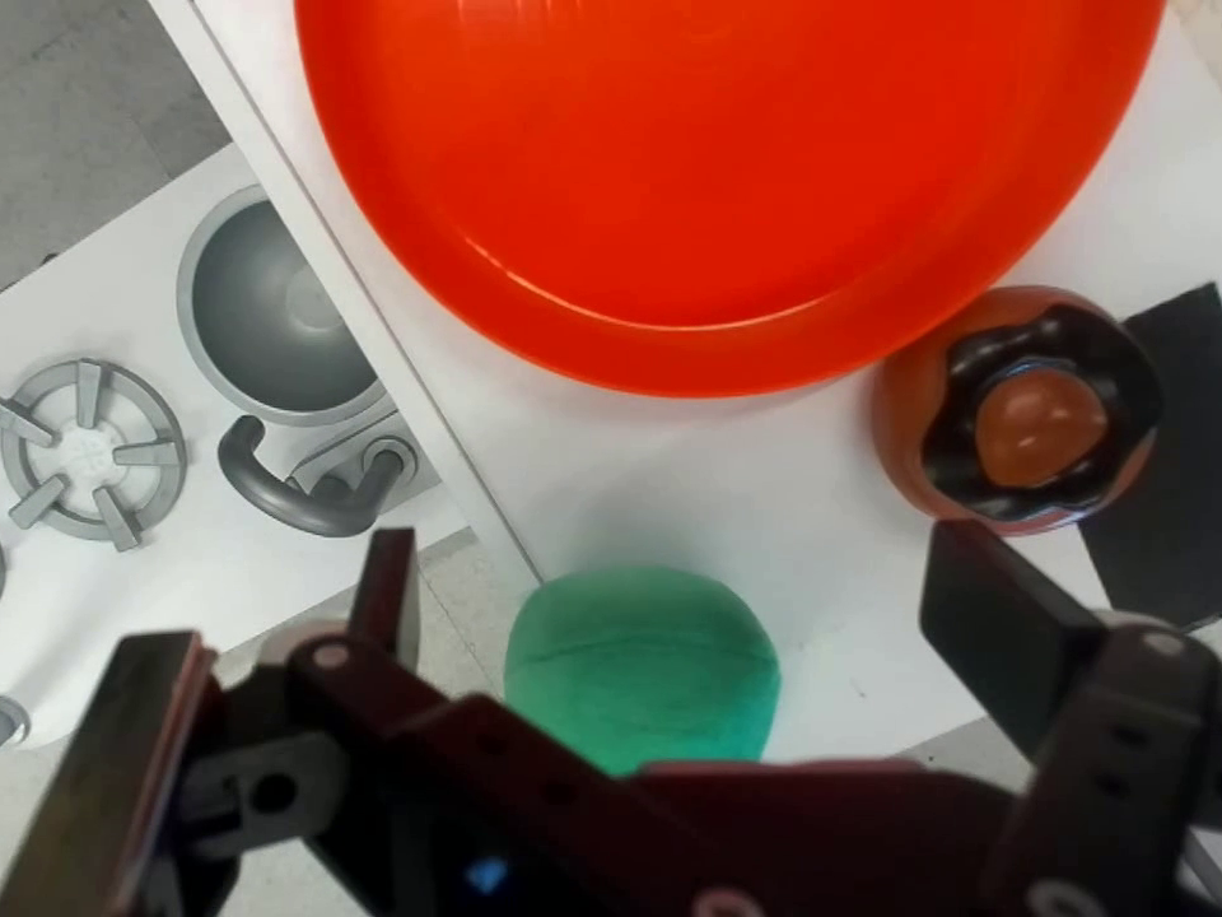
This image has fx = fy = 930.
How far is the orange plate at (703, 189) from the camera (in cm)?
20.5
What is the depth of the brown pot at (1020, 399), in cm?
21.8
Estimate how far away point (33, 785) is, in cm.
128.2
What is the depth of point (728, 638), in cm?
20.7
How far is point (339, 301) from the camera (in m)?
0.245
